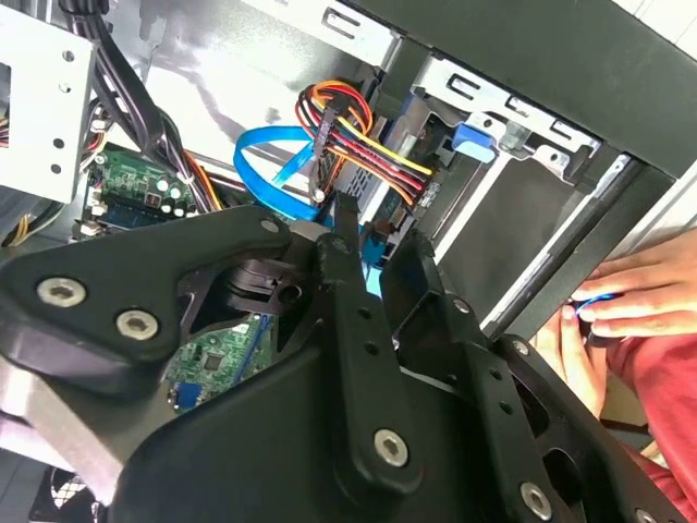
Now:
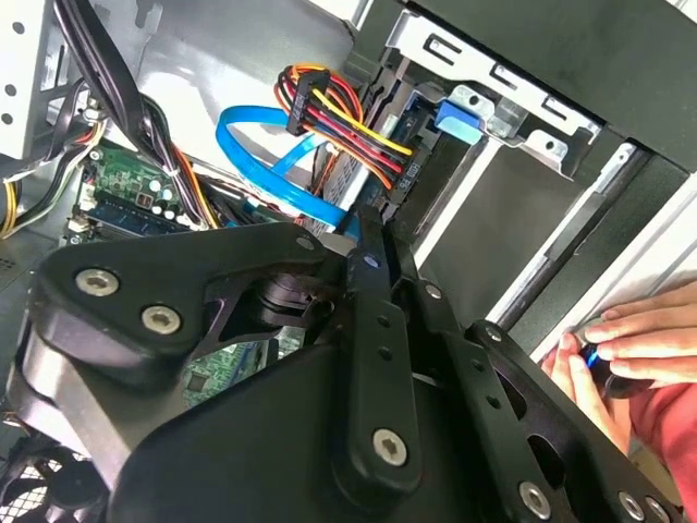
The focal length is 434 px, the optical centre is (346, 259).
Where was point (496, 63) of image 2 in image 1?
[510, 96]
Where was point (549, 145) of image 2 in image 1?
[553, 157]
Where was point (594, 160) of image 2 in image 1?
[594, 172]
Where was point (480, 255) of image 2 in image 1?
[482, 239]
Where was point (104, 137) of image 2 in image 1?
[108, 142]
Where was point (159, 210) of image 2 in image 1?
[169, 209]
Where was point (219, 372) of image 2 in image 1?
[233, 351]
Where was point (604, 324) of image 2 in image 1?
[586, 283]
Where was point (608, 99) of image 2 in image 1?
[609, 122]
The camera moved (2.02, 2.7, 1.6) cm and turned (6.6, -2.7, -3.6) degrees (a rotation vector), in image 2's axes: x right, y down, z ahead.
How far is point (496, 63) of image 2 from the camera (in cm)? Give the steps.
Match in image 1: (510, 96)
Lens distortion: small
Without the rotation = (510, 96) rotated by (-6.6, 2.7, 3.6) degrees = (536, 159)
Parallax in y = 159 - 63 = 96 px
Pixels from centre = 159 - 259 = -100 px
Depth = (focal length * move down - pixels from centre * move ahead) / parallax = (434 * 2.7 - (-100) * 1.6) / 96 = (1171.8 - (-160)) / 96 = 1331.8 / 96 = 13.9 cm
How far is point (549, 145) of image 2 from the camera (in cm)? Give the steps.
Match in image 1: (553, 157)
Lens distortion: small
Without the rotation = (553, 157) rotated by (-6.6, 2.7, 3.6) degrees = (579, 221)
Parallax in y = 221 - 145 = 76 px
Pixels from centre = 221 - 259 = -38 px
Depth = (focal length * move down - pixels from centre * move ahead) / parallax = (434 * 2.7 - (-38) * 1.6) / 76 = (1171.8 - (-60.8)) / 76 = 1232.6 / 76 = 16.2 cm
